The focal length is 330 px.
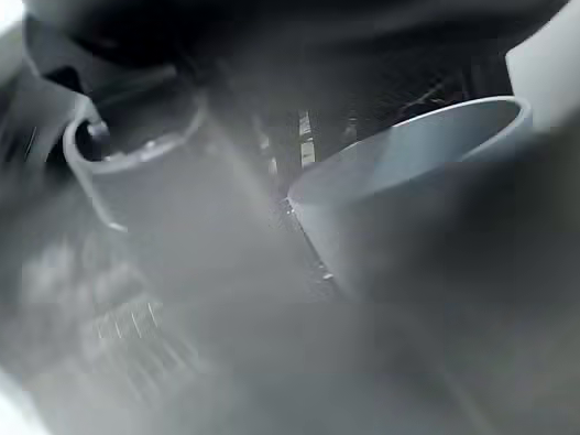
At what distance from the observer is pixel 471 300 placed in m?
0.08

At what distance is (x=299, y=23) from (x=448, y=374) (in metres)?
0.08

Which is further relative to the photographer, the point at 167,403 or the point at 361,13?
the point at 167,403

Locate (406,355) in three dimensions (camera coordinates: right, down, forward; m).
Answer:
(0.026, 0.031, 0.072)

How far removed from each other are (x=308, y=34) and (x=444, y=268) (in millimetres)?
71

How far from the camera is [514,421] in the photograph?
0.255 ft

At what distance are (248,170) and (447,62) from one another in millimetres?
51

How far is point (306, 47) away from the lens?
0.09m

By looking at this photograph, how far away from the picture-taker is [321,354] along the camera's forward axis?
0.10 metres

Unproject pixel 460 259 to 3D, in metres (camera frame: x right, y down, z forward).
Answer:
(0.048, 0.012, 0.091)

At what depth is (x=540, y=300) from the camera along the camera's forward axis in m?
0.08

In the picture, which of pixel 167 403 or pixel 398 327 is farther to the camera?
pixel 167 403

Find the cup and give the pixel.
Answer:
(424, 182)

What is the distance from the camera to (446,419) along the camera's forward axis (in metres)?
0.09

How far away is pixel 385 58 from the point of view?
58 mm

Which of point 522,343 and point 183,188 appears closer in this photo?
point 522,343

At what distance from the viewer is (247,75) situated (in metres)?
0.06

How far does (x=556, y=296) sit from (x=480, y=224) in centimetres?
2.5
